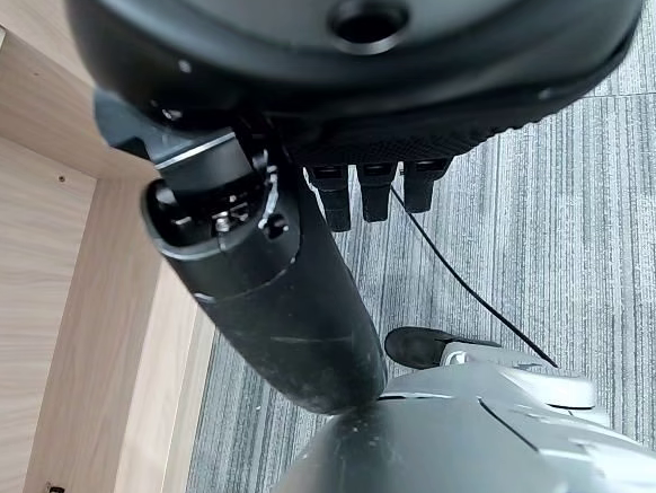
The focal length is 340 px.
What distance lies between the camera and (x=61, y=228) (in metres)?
0.684

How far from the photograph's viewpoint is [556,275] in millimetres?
523

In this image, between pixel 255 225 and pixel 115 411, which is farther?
pixel 115 411

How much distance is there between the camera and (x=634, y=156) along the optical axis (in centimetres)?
53.0

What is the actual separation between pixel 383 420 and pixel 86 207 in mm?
829

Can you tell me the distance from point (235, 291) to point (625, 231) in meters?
0.649

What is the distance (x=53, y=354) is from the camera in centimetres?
67.8

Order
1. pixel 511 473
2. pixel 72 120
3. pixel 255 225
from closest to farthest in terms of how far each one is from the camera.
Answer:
pixel 255 225 < pixel 511 473 < pixel 72 120

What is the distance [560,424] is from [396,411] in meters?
0.059

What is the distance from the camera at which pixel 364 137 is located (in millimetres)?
66

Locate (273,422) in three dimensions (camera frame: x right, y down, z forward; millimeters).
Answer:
(-94, 303, 581)

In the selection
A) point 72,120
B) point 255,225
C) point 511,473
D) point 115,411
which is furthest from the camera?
point 115,411

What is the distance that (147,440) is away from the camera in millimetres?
577

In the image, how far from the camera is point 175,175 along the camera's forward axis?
0.060 metres

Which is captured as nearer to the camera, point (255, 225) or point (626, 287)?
point (255, 225)

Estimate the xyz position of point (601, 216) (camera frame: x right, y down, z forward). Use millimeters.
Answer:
(425, -47, 527)

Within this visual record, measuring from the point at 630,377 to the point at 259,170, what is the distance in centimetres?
62.0

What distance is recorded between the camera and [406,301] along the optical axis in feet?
1.861

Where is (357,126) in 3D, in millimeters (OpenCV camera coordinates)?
(5, -21, 61)

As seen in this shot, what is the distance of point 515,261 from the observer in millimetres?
539

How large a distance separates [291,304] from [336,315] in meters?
0.016

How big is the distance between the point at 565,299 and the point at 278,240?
1.917 feet

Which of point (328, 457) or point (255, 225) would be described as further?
point (328, 457)
